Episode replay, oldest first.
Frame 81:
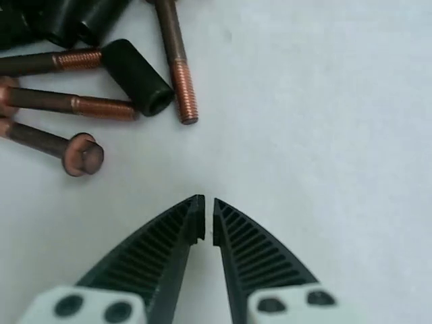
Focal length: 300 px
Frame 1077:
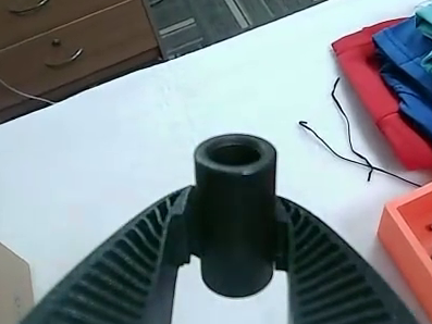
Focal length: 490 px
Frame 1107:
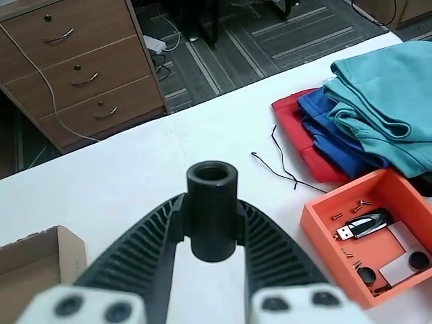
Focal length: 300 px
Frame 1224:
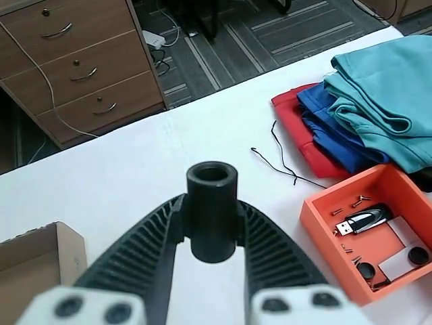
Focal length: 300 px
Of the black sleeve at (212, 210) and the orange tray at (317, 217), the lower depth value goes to the black sleeve.
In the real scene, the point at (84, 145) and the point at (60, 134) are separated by 948 millimeters, point to point.
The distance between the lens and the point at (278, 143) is 388 millimeters.
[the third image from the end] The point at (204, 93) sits 420 millimeters from the camera.
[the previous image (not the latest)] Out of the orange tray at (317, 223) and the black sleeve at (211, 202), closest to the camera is the black sleeve.
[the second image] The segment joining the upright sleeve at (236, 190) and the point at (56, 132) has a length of 342 millimeters.
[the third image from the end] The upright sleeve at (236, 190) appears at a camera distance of 119 millimeters.
